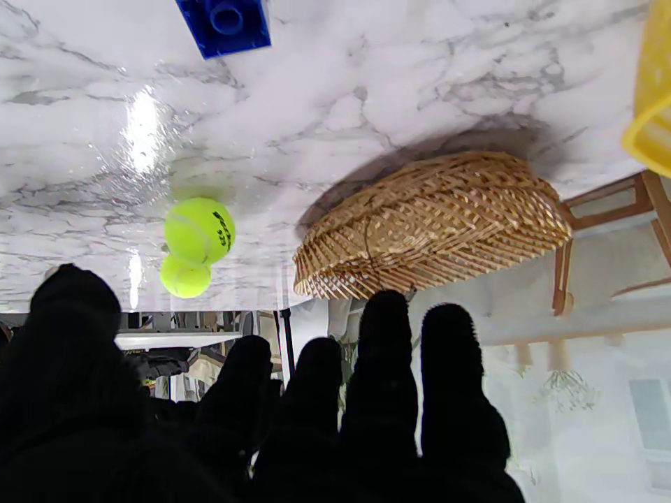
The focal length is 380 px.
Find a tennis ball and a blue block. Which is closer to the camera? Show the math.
Tennis ball: at (198, 226), depth ≈ 33.3 cm
Blue block: at (226, 22), depth ≈ 15.8 cm
Compare the depths: 15.8 < 33.3
Closer to the camera: blue block
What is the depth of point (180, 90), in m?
0.224
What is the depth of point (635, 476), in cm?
53.7
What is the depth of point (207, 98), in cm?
23.2
